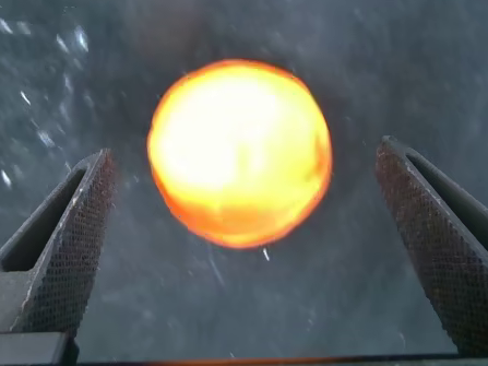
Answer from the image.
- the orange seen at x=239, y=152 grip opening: 62 mm
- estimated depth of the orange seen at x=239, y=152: 110 mm
